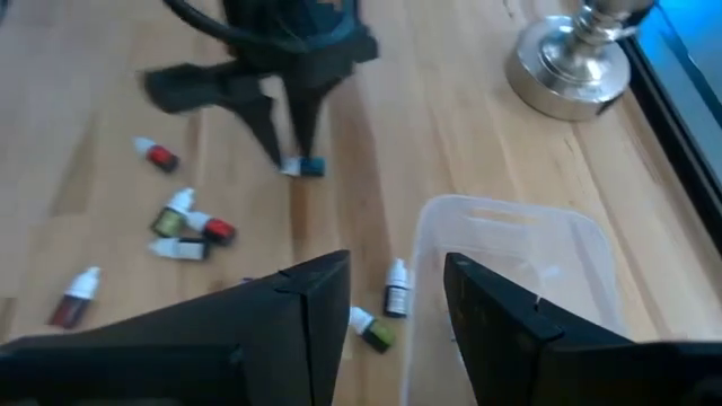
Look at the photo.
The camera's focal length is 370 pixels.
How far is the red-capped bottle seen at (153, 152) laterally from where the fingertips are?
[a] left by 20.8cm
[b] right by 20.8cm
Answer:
a
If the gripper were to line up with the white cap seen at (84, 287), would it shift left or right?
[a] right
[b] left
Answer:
b
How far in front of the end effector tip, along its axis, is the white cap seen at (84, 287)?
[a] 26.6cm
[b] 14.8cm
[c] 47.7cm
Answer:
b
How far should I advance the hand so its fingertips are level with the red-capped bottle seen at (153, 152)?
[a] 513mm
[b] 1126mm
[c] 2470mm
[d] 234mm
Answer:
d
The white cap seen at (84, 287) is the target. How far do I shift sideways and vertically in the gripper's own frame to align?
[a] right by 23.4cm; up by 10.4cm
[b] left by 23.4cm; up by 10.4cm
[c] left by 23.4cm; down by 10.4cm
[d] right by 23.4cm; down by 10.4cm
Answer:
c
